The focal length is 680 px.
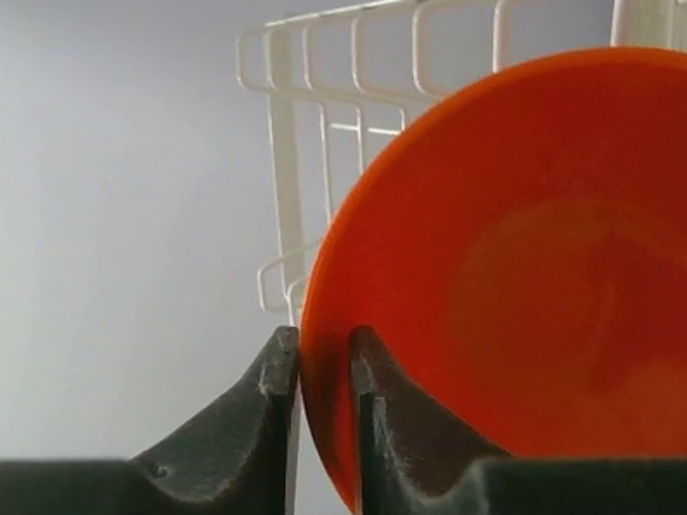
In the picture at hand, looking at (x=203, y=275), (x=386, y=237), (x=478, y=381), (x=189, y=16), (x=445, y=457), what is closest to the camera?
(x=445, y=457)

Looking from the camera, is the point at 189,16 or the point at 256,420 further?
the point at 189,16

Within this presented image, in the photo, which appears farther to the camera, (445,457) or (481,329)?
(481,329)

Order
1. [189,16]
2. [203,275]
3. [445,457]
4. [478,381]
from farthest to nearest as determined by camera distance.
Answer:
[203,275] → [189,16] → [478,381] → [445,457]

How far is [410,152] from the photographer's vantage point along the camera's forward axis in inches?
5.31

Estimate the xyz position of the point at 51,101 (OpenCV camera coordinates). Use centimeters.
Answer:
(-26.7, -14.3, 61.5)

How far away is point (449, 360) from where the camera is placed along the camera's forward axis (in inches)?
6.46

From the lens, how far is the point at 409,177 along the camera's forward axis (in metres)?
0.139

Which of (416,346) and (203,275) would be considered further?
(203,275)

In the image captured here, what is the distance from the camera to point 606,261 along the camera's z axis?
15.8 cm

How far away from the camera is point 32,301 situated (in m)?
0.690

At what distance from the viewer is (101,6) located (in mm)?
578

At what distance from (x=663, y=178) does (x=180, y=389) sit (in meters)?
0.614

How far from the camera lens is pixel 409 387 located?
0.103 meters

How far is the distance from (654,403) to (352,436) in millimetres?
73

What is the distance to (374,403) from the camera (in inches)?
3.82

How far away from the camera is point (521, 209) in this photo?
154mm

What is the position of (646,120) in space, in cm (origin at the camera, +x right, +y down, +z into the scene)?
(6.0, -2.7, 13.5)

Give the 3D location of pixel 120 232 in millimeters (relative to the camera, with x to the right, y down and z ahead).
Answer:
(-213, -24, 645)

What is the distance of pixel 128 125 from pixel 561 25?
0.374 meters

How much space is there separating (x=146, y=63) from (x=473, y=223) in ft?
1.653

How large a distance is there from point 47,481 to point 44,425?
794 millimetres

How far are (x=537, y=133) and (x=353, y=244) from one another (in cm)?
4.4
